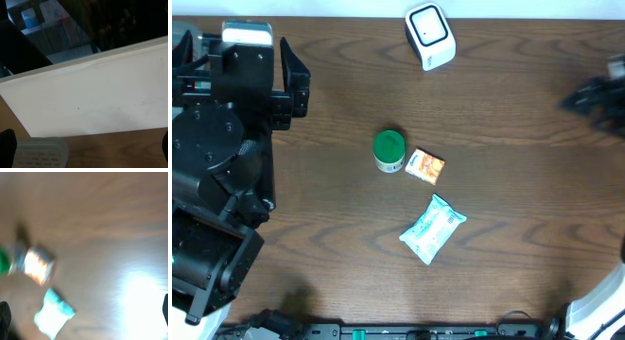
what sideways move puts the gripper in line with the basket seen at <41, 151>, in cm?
left: 12.6
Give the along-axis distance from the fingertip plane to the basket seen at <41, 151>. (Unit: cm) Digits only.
21.3
